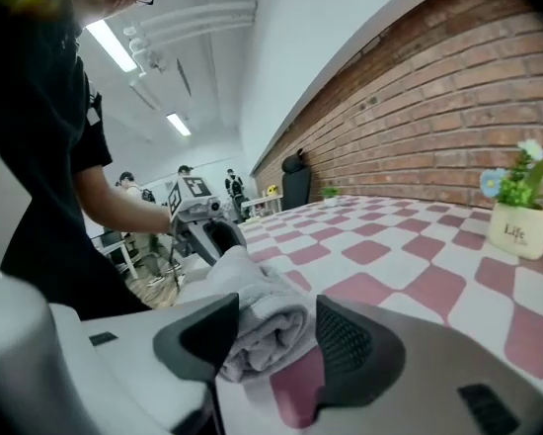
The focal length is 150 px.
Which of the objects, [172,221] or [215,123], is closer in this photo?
[172,221]

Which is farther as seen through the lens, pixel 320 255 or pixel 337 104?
pixel 337 104

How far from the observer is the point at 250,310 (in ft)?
0.308

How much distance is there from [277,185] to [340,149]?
156.1 centimetres

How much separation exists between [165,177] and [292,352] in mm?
5054

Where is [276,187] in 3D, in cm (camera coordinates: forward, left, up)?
(235.8, -8.5, 48.3)

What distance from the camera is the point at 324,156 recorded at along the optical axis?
996mm

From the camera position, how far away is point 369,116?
539 mm

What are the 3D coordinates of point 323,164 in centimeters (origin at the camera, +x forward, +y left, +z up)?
(103.2, -37.9, 39.3)

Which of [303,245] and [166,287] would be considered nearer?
[303,245]

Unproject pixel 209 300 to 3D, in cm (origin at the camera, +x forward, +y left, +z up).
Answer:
(7.8, 3.7, -4.8)

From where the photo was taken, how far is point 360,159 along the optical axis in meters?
0.684

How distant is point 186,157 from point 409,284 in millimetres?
5008

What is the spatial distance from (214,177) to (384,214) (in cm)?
451.3

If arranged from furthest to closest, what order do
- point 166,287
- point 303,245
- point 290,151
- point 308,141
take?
point 166,287 > point 290,151 > point 308,141 > point 303,245

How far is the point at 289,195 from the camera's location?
1370mm

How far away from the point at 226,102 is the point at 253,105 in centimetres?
151.4

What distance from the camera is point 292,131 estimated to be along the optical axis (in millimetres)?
1353

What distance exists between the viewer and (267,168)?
2737 mm

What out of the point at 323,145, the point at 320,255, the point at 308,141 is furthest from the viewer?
the point at 308,141

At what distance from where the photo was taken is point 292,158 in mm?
1236

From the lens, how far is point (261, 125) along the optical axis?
1.837m

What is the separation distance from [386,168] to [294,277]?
25.86 inches
